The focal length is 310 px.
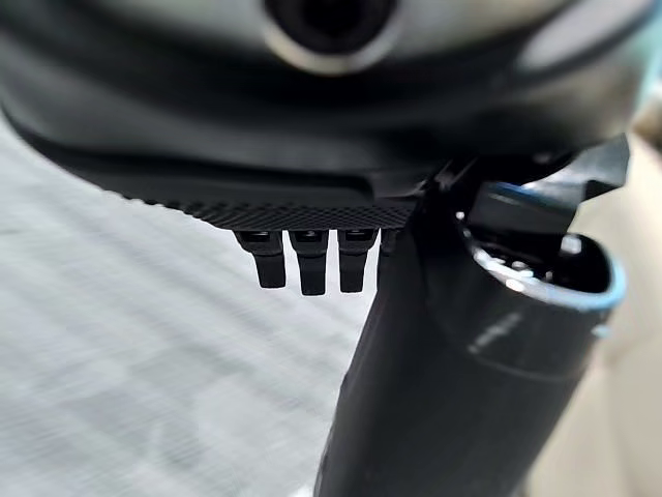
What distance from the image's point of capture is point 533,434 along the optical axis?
68mm

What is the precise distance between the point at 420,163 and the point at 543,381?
4.9 centimetres

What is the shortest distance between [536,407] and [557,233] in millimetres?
36

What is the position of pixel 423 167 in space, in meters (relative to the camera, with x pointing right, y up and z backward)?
(0.015, 0.018, -0.061)

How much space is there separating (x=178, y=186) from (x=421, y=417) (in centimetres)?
7.4

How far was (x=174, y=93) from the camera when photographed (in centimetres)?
5.0

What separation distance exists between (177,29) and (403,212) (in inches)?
2.22

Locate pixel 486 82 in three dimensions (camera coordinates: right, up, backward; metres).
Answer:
(0.022, 0.028, -0.049)

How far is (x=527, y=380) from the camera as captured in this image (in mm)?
61

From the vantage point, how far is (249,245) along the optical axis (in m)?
0.127

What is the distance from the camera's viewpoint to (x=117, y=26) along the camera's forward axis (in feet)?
0.136

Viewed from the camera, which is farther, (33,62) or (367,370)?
(367,370)

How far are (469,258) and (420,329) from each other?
0.019m

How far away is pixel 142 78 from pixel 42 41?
12 mm

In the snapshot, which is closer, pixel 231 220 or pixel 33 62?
pixel 33 62

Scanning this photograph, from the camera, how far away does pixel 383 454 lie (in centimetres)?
8.1

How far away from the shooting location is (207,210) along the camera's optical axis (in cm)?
8.0

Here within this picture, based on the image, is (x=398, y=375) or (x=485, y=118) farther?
(x=398, y=375)

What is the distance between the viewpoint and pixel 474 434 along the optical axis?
0.067 metres

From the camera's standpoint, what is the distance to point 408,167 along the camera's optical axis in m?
0.061

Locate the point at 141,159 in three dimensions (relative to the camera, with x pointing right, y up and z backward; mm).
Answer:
(-39, 19, -60)
